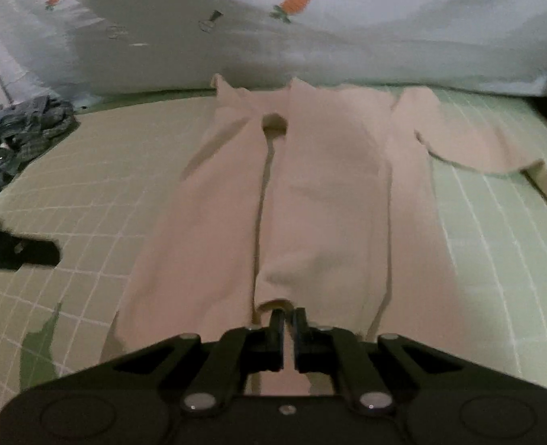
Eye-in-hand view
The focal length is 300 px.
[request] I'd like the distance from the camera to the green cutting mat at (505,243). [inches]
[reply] 7.8
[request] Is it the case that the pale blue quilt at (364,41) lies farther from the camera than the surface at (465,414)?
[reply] Yep
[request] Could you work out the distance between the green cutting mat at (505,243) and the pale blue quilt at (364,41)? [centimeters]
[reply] 34.0
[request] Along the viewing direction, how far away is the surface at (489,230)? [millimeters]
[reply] 210
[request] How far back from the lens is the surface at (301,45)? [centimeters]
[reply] 39.7
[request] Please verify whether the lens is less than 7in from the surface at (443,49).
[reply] Nope
